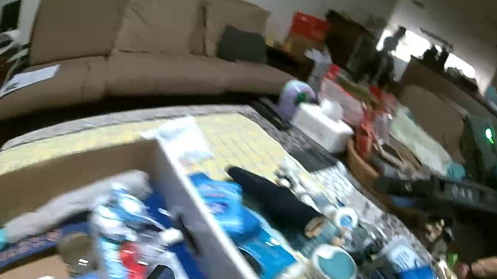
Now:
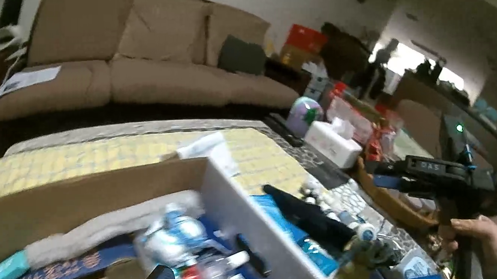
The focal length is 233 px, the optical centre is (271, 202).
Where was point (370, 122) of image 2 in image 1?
[360, 103]
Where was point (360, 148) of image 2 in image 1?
[350, 130]
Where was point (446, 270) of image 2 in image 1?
[442, 264]
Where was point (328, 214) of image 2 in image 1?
[301, 197]
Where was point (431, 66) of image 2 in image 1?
[438, 52]
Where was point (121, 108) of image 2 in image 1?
[117, 101]
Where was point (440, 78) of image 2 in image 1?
[447, 64]
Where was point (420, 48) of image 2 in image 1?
[429, 35]
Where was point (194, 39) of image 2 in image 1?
[191, 31]
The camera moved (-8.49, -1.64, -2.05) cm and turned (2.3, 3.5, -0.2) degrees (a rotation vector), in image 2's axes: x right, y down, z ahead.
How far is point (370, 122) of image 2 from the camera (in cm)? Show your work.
In image 1: (360, 103)
Lens distortion: too large to triangulate
Depth by eye: about 65.0 cm
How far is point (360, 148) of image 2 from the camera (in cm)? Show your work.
In image 1: (350, 130)
Lens distortion: too large to triangulate
Depth by eye: about 69.3 cm
